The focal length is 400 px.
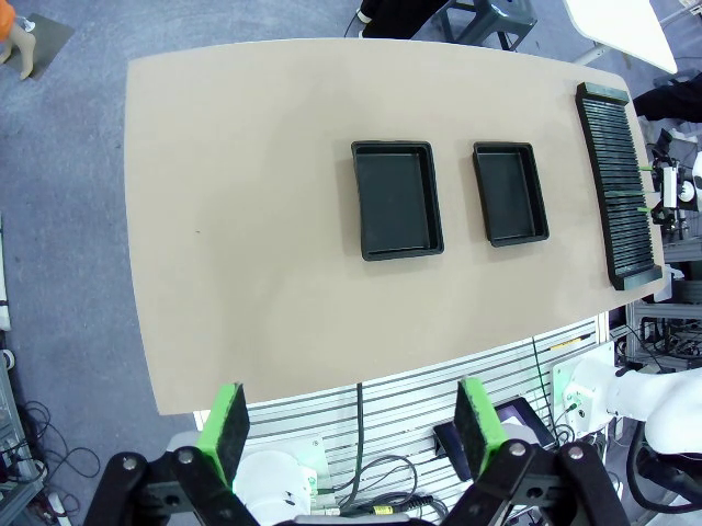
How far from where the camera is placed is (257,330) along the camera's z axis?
0.59m

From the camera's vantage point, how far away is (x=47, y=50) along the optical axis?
1.20 metres

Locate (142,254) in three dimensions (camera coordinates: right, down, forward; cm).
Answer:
(-32.2, -1.9, 54.7)

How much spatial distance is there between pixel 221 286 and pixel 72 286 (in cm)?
111.6

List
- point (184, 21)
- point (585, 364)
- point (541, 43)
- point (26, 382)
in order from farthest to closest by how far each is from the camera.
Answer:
point (541, 43) > point (184, 21) > point (26, 382) > point (585, 364)

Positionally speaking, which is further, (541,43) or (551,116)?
(541,43)

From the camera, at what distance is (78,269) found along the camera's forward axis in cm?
126.6

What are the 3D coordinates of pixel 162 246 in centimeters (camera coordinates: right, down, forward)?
(-28.9, -3.3, 55.5)

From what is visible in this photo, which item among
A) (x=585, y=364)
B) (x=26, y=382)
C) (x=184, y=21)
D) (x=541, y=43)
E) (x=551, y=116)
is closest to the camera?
(x=551, y=116)

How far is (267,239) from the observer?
1.951 feet

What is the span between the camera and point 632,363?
180.1 cm

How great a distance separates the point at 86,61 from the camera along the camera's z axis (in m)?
1.25

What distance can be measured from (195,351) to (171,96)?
1.352ft

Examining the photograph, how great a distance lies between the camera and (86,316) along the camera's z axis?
1.27 meters

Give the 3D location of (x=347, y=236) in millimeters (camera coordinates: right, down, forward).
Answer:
(-8, -49, 625)

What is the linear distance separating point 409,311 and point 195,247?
0.36 m

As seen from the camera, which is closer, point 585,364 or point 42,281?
point 585,364

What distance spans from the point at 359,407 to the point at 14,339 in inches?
58.36

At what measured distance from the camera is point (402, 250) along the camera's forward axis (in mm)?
642

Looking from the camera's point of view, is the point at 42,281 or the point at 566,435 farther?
the point at 42,281

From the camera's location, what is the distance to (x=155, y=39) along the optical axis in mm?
1333

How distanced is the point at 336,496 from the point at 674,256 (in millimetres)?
1846

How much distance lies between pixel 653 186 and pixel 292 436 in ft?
3.54
